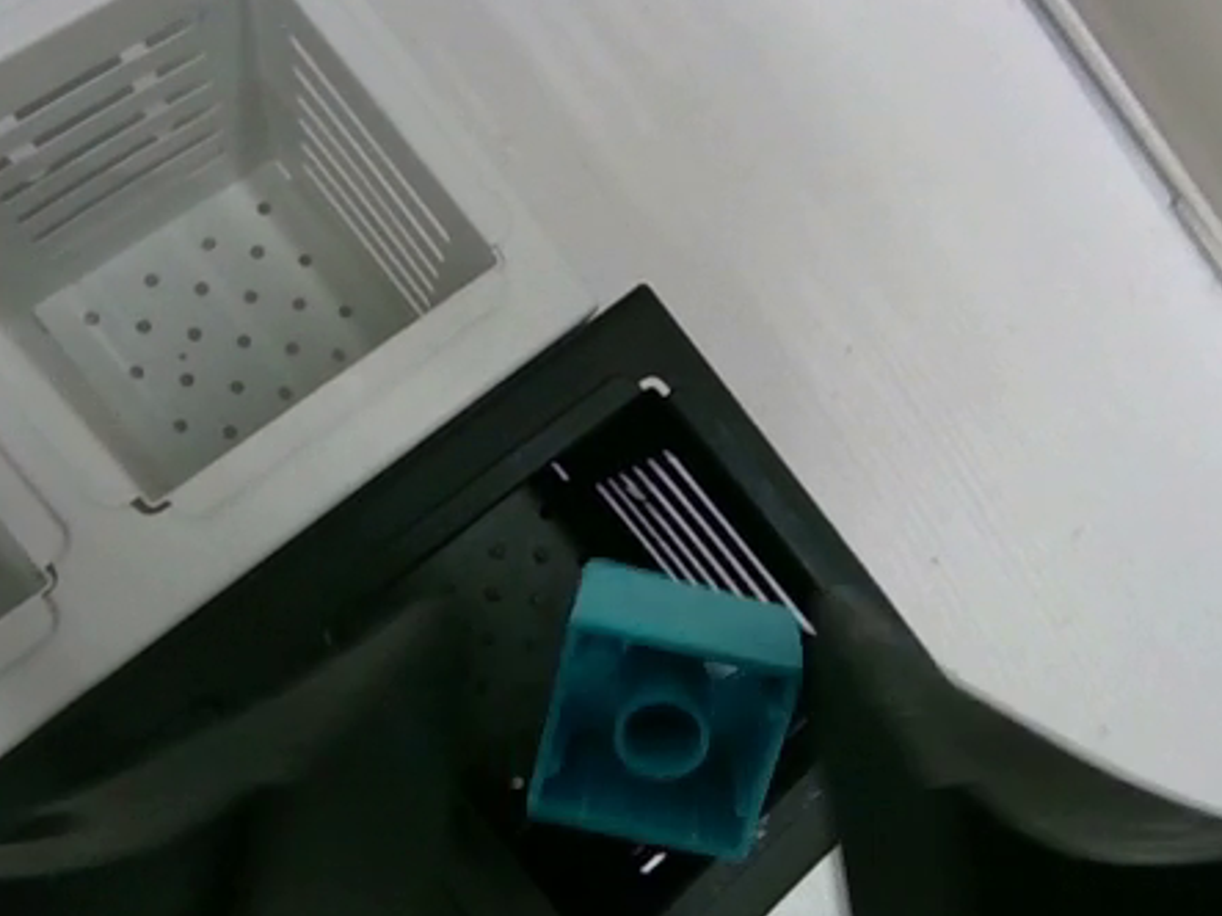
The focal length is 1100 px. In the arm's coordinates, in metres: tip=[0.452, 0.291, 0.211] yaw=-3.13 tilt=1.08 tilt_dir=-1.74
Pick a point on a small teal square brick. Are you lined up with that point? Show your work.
Small teal square brick: pixel (666, 713)
Where the gripper would land if it went straight down: (637, 617)
Error right in the image ≈ 0.004 m
Error up in the image ≈ -0.013 m
Image right, in the arm's axes = (cos(yaw), sin(yaw)) = (cos(-3.13), sin(-3.13)) = (-1.000, -0.012)
Image up, in the arm's axes = (-sin(yaw), cos(yaw)) = (0.012, -1.000)
Move = error right · image right + error up · image up = 0.004 · (-1.000, -0.012) + (-0.013) · (0.012, -1.000) = (-0.004, 0.013) m
New position = tip + move = (0.452, 0.291) + (-0.004, 0.013) = (0.448, 0.304) m
Length of the move = √((-0.004)² + 0.013²) = 0.014 m
Lined up (within 0.02 m)? 0.014 < 0.02, so yes
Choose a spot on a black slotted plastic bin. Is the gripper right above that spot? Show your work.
Black slotted plastic bin: pixel (724, 417)
Where the gripper would land if it went straight down: (637, 617)
Error right in the image ≈ 0.030 m
Error up in the image ≈ 0.041 m
Image right, in the arm's axes = (cos(yaw), sin(yaw)) = (cos(-3.13), sin(-3.13)) = (-1.000, -0.012)
Image up, in the arm's axes = (-sin(yaw), cos(yaw)) = (0.012, -1.000)
Move = error right · image right + error up · image up = 0.030 · (-1.000, -0.012) + 0.041 · (0.012, -1.000) = (-0.030, -0.041) m
New position = tip + move = (0.452, 0.291) + (-0.030, -0.041) = (0.422, 0.250) m
Length of the move = √((-0.030)² + (-0.041)²) = 0.051 m
Lined up (within 0.02 m)? 0.051 ≥ 0.02, so no
